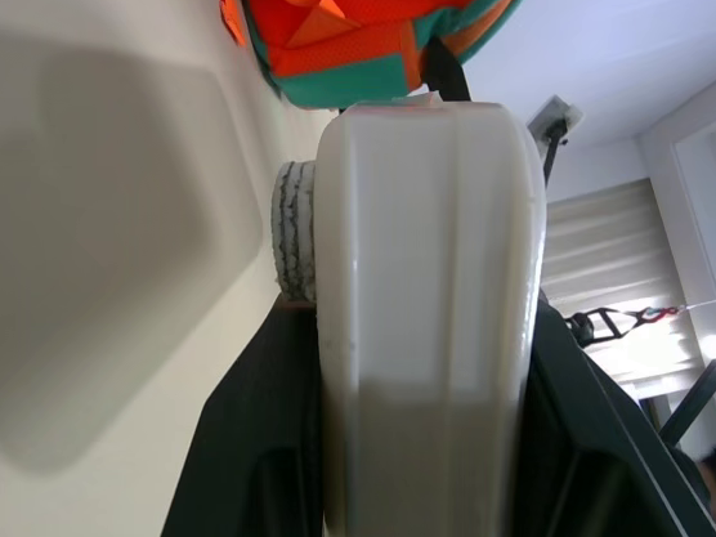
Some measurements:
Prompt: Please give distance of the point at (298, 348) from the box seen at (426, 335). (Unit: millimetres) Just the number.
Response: 17

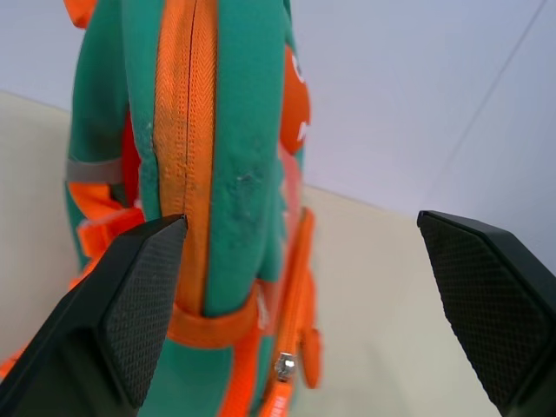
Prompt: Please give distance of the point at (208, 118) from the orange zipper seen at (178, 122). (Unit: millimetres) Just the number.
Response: 9

